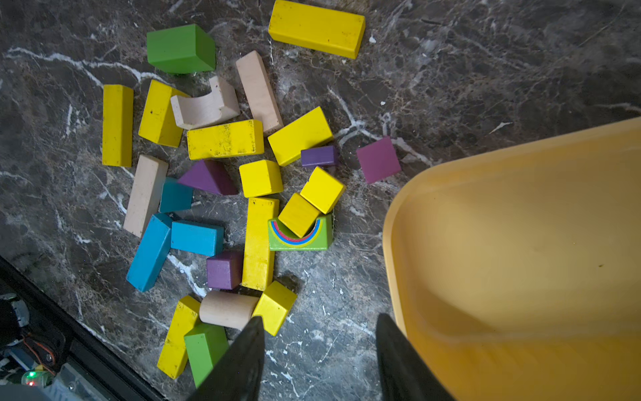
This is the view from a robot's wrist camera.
which direction does the bowl located at [520, 243] need to be dragged to reach the pale blocks located at [258, 90], right or left? -> left
Lateral avoidance of the yellow building blocks located at [224, 139]: which direction should the gripper move? -> right
Vertically in the image, from the yellow building blocks located at [224, 139] to the bowl located at [520, 243]: up or down? -> down
Will moving the gripper forward by 130 millimetres overshoot the yellow building blocks located at [224, 139] at the fingertips? -> no
In this photo, would you say the pale blocks located at [258, 90] is down or up from the bowl located at [520, 243]? -> up
